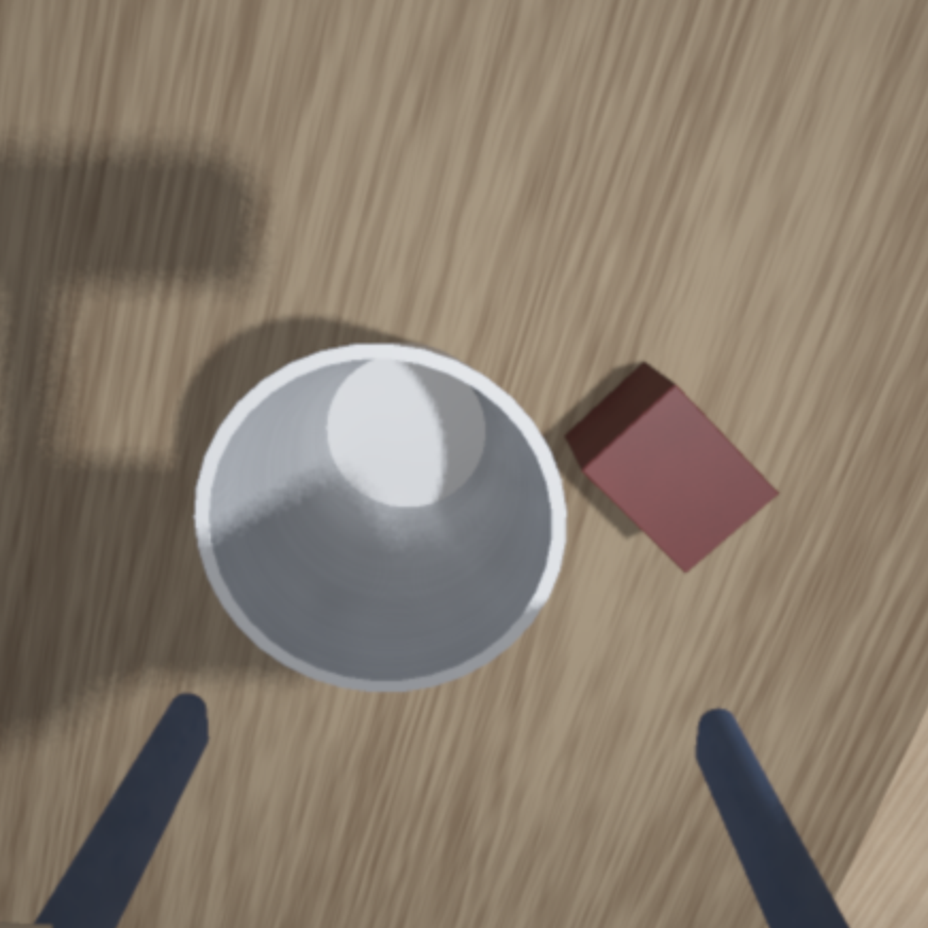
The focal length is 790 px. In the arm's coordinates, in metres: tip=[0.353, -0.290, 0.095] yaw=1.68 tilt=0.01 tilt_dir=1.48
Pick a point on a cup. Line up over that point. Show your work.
Cup: pixel (379, 518)
Where the gripper would land: (456, 473)
Error right in the picture ~ -0.024 m
Error up in the picture ~ -0.012 m
Picture right, in the arm's axes = (cos(yaw), sin(yaw)) = (cos(1.68), sin(1.68)) = (-0.109, 0.994)
Picture up, in the arm's axes = (-sin(yaw), cos(yaw)) = (-0.994, -0.109)
Move = error right * picture right + error up * picture up = -0.024 * (-0.109, 0.994) + (-0.012) * (-0.994, -0.109) = (0.015, -0.023) m
Target = tip + move = (0.353, -0.290) + (0.015, -0.023) = (0.368, -0.313) m
Distance to move = sqrt(0.015**2 + (-0.023)**2) = 0.027 m
Already lined up (within 0.02 m)? 0.027 >= 0.02, so no
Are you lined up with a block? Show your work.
Block: pixel (667, 467)
Where the gripper would land: (456, 473)
Error right in the picture ~ 0.060 m
Error up in the picture ~ 0.016 m
Picture right, in the arm's axes = (cos(yaw), sin(yaw)) = (cos(1.68), sin(1.68)) = (-0.109, 0.994)
Picture up, in the arm's axes = (-sin(yaw), cos(yaw)) = (-0.994, -0.109)
Move = error right * picture right + error up * picture up = 0.060 * (-0.109, 0.994) + 0.016 * (-0.994, -0.109) = (-0.022, 0.058) m
Target = tip + move = (0.353, -0.290) + (-0.022, 0.058) = (0.331, -0.232) m
Distance to move = sqrt((-0.022)**2 + 0.058**2) = 0.062 m
Lined up (within 0.02 m)? 0.062 >= 0.02, so no
